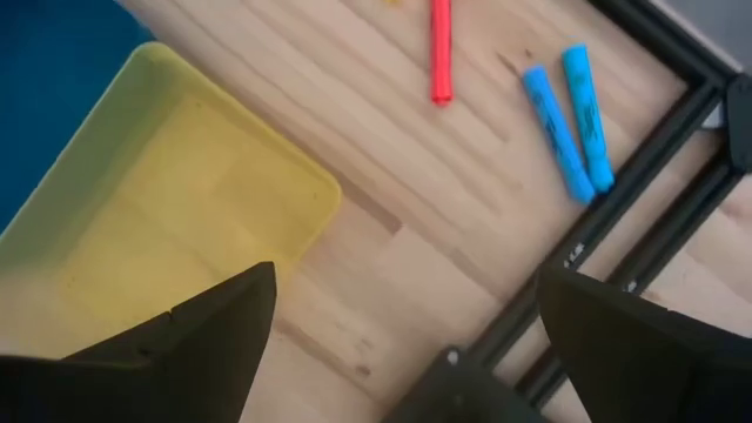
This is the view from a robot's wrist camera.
Q1. To have a horizontal scan of the image reach the blue markers near column 586, row 116 before the red marker near column 441, row 53, should it begin at the right or left edge?
A1. Right

Q2. Pulling a string tight with the red marker near column 441, row 53 as the anchor and the blue markers near column 586, row 116 as the far end, which way does it stretch in the image, left or right?
A2. Right

